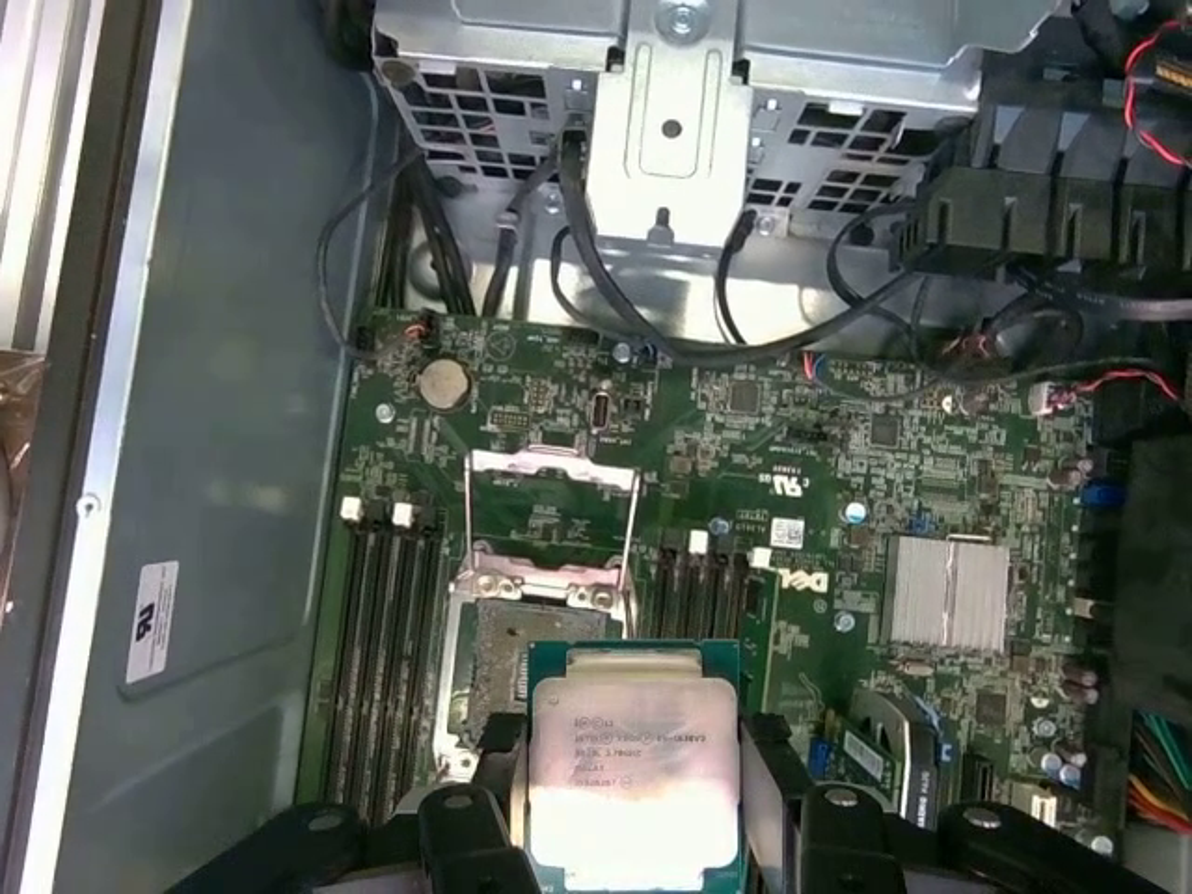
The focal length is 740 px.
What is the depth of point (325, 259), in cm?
26.9
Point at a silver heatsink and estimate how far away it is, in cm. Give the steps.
Position in the image: (950, 585)
Opposite edges: (887, 588), (1006, 599)
Apparent span = √((1006 − 887)² + (599 − 588)²) = 120 px
Actual span ≈ 4.5 cm
Depth = focal length × actual span / apparent span = 740 × 4.5 / 120 = 27.8 cm
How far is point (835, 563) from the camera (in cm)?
29.7
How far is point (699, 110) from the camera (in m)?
0.227
